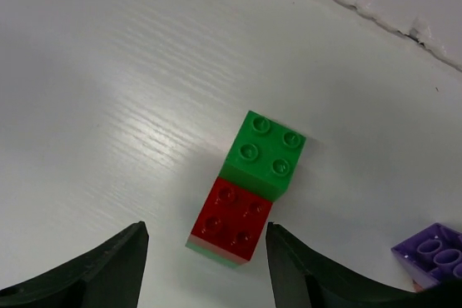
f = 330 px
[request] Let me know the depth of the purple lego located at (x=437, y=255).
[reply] Roughly 0.169 metres.
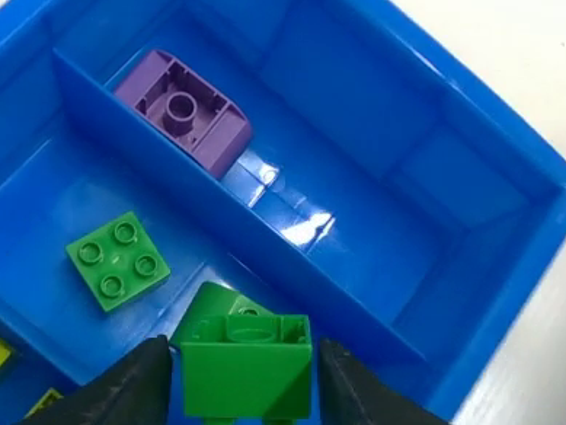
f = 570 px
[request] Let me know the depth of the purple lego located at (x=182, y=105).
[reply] Roughly 0.253 metres.
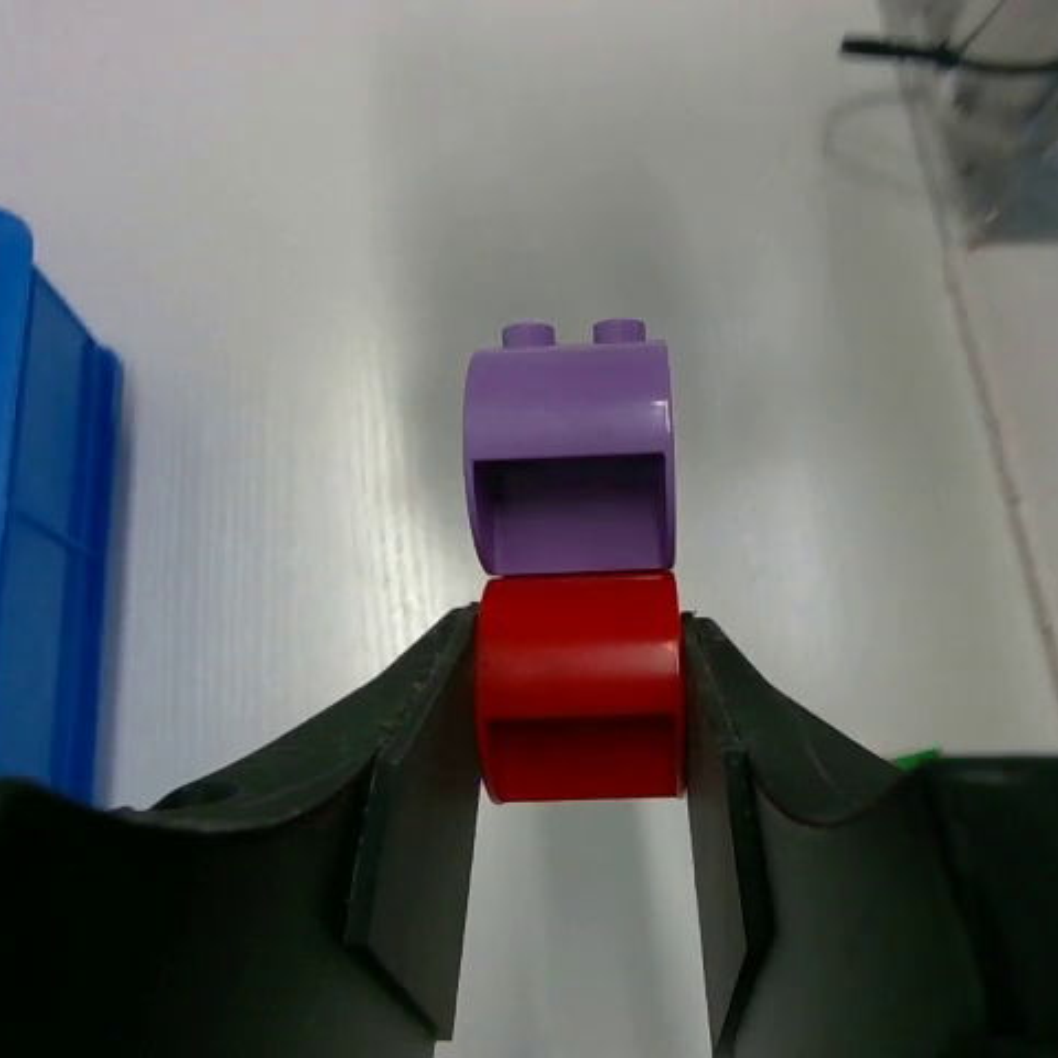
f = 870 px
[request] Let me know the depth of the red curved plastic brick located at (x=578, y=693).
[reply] Roughly 0.132 metres.
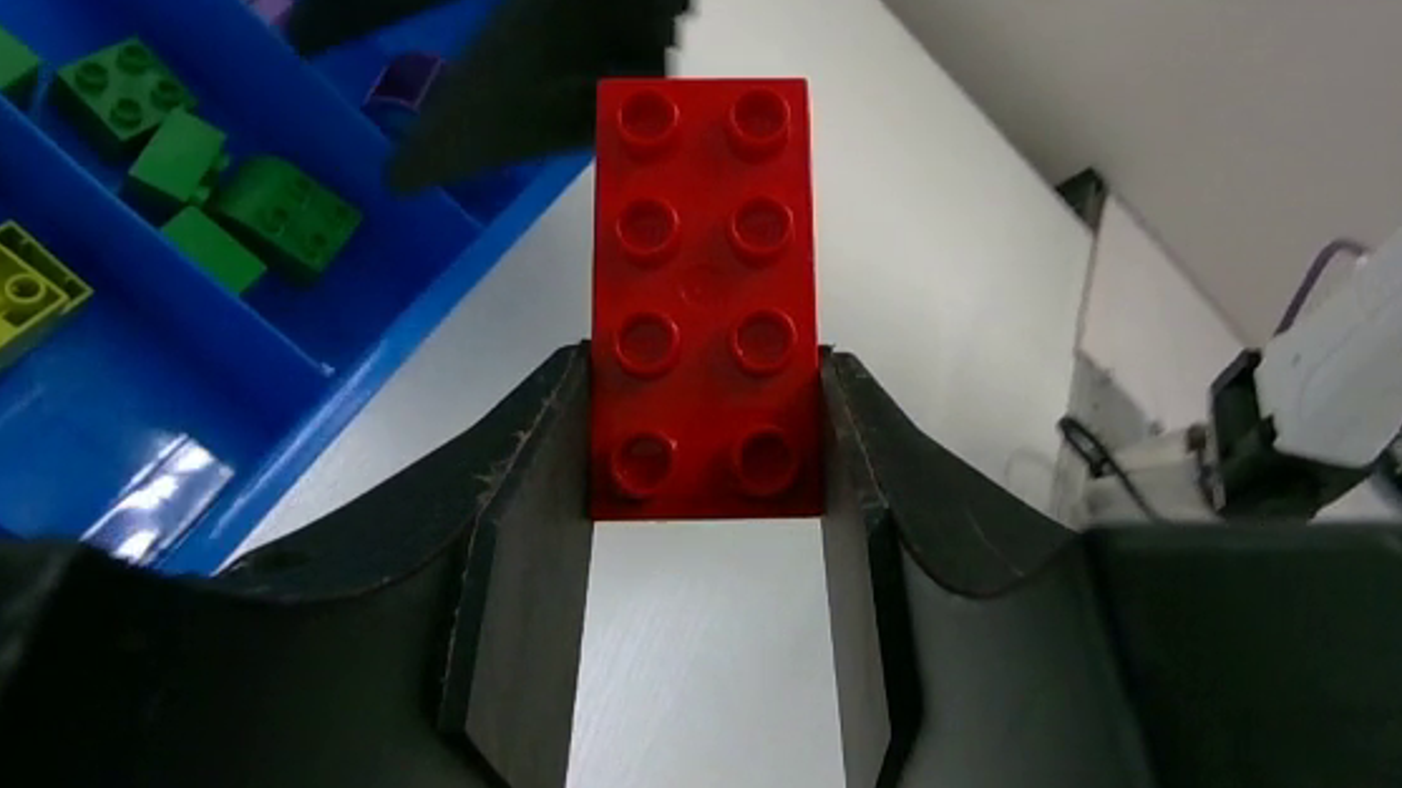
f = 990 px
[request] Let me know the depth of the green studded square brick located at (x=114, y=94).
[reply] Roughly 0.334 metres.
